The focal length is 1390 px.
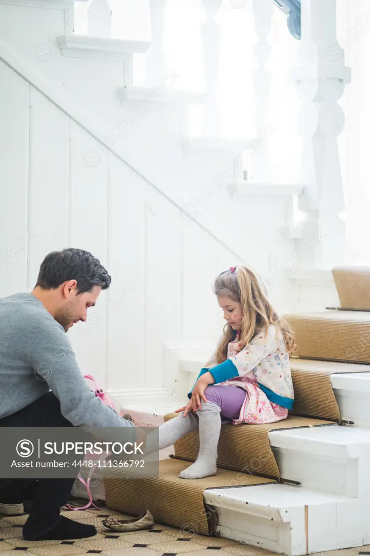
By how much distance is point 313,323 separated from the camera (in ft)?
16.4

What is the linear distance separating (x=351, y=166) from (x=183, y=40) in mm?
2041

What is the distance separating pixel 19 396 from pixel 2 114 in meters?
1.70

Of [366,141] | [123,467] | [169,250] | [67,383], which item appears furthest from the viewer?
[366,141]

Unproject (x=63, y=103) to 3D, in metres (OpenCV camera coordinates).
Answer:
(-0.47, -0.67, 5.41)

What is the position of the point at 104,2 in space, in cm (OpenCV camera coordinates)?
(-32, -108, 551)

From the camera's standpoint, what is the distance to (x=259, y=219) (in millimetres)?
6086

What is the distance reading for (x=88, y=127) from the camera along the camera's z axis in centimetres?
548

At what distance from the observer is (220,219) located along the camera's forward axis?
5.94m

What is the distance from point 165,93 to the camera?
221 inches

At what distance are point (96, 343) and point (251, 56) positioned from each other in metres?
1.61

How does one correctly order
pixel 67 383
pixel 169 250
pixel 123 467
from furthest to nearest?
1. pixel 169 250
2. pixel 123 467
3. pixel 67 383

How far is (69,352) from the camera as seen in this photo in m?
3.70

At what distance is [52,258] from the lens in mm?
3964

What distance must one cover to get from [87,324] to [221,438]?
1.19 meters

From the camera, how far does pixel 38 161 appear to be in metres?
5.33

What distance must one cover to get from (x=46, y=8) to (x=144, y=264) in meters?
1.09

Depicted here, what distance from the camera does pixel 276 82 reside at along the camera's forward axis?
22.0 ft

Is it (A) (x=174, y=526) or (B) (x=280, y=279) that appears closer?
(A) (x=174, y=526)

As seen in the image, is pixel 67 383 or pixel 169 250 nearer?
pixel 67 383

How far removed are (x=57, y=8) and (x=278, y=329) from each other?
5.51ft

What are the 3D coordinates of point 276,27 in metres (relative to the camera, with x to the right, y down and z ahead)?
(0.51, -1.40, 7.81)

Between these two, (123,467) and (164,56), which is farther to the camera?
(164,56)
